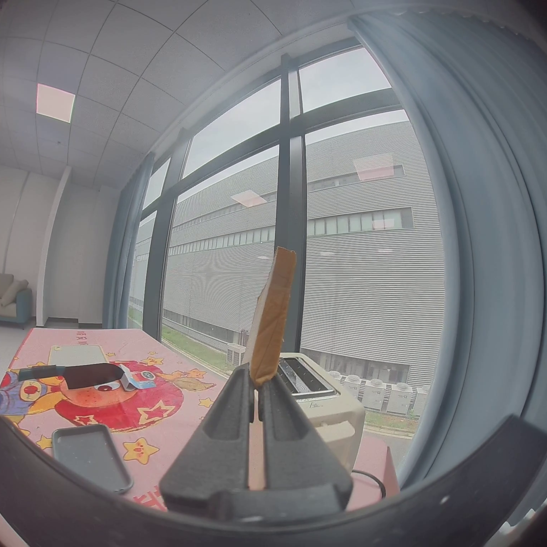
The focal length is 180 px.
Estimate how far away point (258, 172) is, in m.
1.01
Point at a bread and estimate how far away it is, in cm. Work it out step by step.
Position in the image: (272, 313)
Endpoints: (256, 387), (284, 247)
Span in the image = sqrt((284 - 256)^2 + (387 - 247)^2) = 143 px
Actual span: about 7.2 cm
Depth = focal length * actual span / span in the image = 180 * 7.2 / 143 = 9.1 cm
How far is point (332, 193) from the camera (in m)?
0.72
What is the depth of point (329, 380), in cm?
22.8
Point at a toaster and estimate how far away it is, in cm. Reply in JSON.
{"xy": [318, 400], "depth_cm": 18.0}
